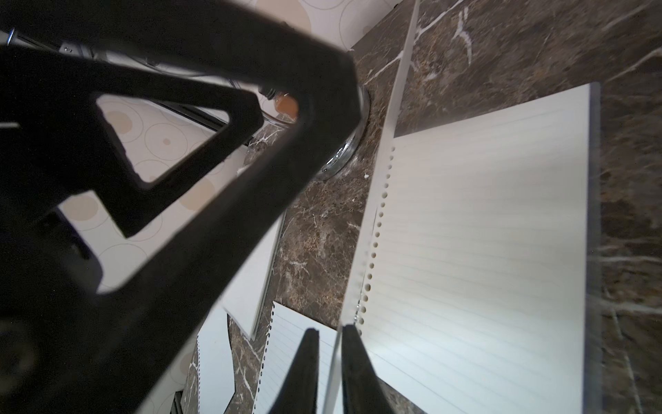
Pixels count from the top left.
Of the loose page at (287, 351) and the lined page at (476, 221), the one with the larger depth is the loose page.
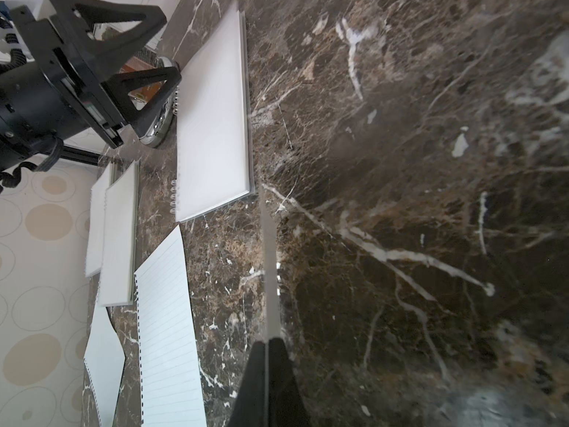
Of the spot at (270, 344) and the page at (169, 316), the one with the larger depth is the page at (169, 316).
